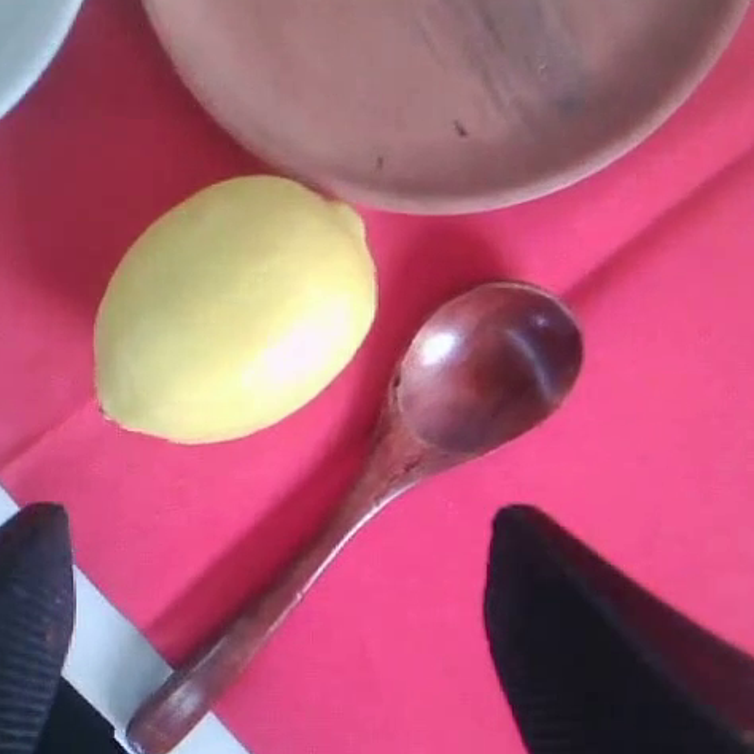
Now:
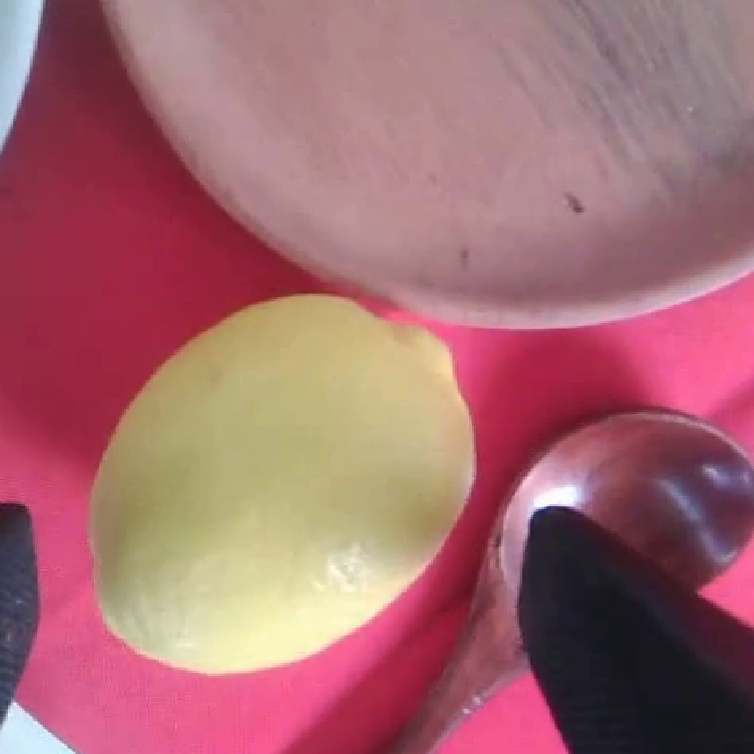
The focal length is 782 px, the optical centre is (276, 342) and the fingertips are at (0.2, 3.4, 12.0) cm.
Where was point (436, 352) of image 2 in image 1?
[353, 221]
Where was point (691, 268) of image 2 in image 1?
[537, 174]
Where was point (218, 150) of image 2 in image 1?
[206, 68]
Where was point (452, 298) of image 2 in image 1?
[368, 189]
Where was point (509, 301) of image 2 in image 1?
[409, 194]
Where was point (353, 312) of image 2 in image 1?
[297, 189]
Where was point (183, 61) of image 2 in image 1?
[185, 1]
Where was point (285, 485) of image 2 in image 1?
[238, 293]
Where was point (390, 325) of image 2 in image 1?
[321, 198]
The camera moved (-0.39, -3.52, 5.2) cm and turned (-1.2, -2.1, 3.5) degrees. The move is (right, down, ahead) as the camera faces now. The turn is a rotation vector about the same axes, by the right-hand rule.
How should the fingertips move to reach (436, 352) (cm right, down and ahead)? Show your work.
In image 1: (353, 221)
Lens distortion: small
With the camera's turn undone = (353, 221) rotated by (1.2, 2.1, -3.5) degrees = (374, 198)
Shift in y = 198 - 352 = -154 px
Pixels from centre = 198 - 342 = -144 px
Depth = (focal length · move down - pixels from centre · move ahead) / shift = (782 · (-3.52) - (-144) · 5.2) / (-154) = (-2752.64 - (-748.8)) / (-154) = -2003.84 / (-154) = 13.0 cm
Right of the camera = (x - centre x) · depth / focal length = (436 - 276) · 13.0 / 782 = 2.7 cm
Down from the camera = (y - centre y) · depth / focal length = (352 - 342) · 13.0 / 782 = 0.2 cm
From the fingertips = (right, down, depth) - fingertips = (2.7, 0.2, 13.0) - (0.2, 3.4, 12.0) = (2.5, -3.2, 1.0) cm
Is that point where the fingertips would close? no
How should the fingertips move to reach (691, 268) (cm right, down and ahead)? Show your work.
In image 1: (537, 174)
Lens distortion: small
With the camera's turn undone = (537, 174) rotated by (1.2, 2.1, -3.5) degrees = (559, 138)
Shift in x = 559 - 691 = -132 px
Pixels from centre = 559 - 276 = 283 px
Depth = (focal length · move right - pixels from centre · move ahead) / shift = (782 · (-0.39) - 283 · 5.2) / (-132) = (-304.98 - 1471.6) / (-132) = -1776.58 / (-132) = 13.5 cm
Right of the camera = (x - centre x) · depth / focal length = (691 - 276) · 13.5 / 782 = 7.2 cm
Down from the camera = (y - centre y) · depth / focal length = (268 - 342) · 13.5 / 782 = -1.3 cm
From the fingertips = (right, down, depth) - fingertips = (7.2, -1.3, 13.5) - (0.2, 3.4, 12.0) = (7.0, -4.7, 1.5) cm
Is that point where the fingertips would close? no
